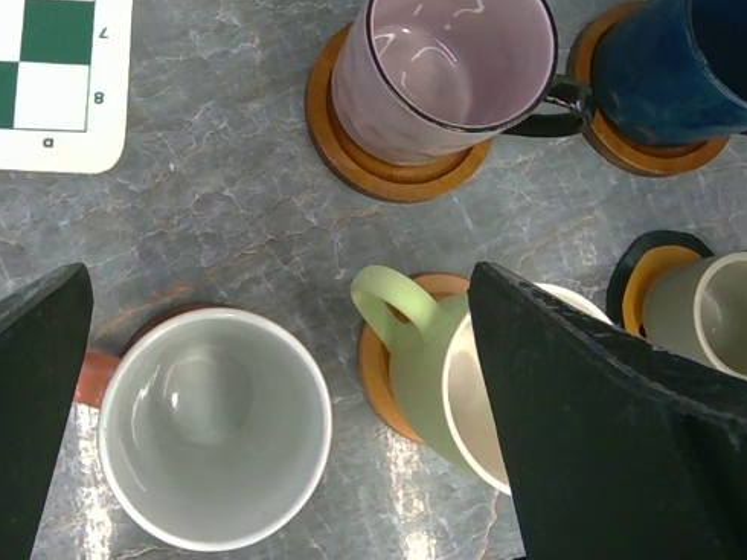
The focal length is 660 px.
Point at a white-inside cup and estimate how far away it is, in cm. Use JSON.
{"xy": [214, 446], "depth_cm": 31.4}
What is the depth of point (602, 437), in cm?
8.8
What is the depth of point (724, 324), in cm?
36.7
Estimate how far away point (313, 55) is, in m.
0.375
